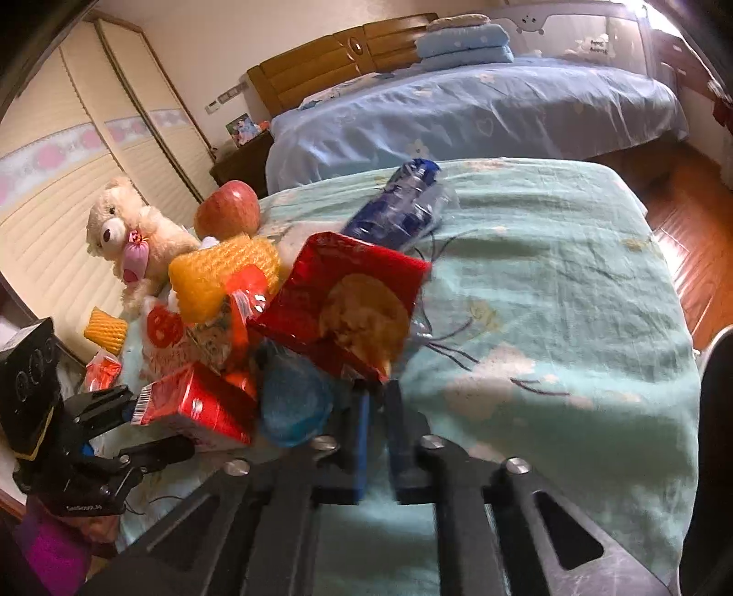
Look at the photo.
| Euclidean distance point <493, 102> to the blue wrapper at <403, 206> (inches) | 17.2 |
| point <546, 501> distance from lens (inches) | 2.0 |
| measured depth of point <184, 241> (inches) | 13.5 |
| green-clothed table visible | Yes. |
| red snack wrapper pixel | <349, 299> |
